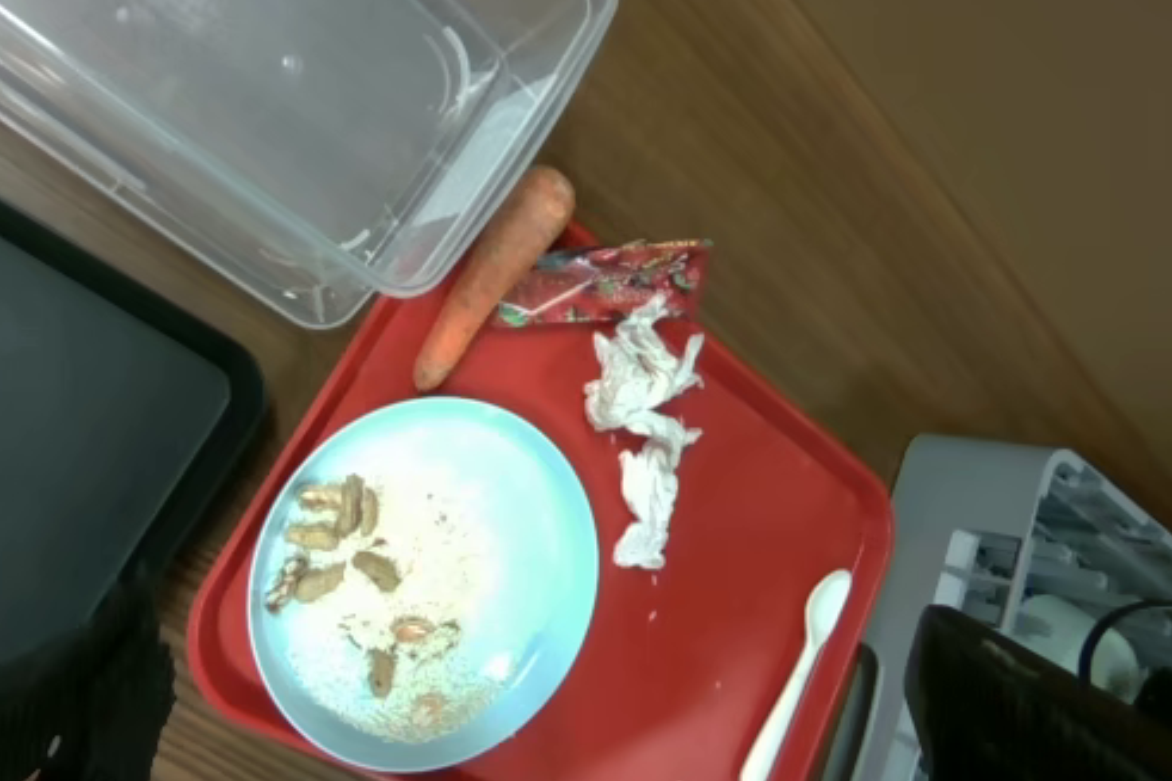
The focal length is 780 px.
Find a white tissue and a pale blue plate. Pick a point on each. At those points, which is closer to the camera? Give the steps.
White tissue: at (645, 373), depth ~ 44.8 cm
Pale blue plate: at (466, 438), depth ~ 40.6 cm
Compare the depths: 40.6 < 44.8
Closer to the camera: pale blue plate
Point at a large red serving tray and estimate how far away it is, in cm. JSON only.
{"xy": [645, 727], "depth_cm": 46.5}
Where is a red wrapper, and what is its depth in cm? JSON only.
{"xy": [588, 285], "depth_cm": 43.6}
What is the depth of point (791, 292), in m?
0.537
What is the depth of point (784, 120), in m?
0.539
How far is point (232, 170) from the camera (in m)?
0.359
